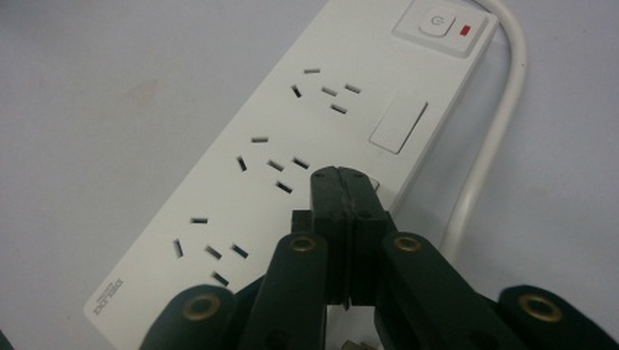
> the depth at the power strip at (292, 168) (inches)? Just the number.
5.4
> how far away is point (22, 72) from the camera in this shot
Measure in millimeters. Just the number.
234
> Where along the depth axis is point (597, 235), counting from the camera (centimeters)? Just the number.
13.0
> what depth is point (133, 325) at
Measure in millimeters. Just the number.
121
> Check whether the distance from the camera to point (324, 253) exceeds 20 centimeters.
Nope
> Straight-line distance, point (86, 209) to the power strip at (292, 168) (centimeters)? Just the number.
12.5
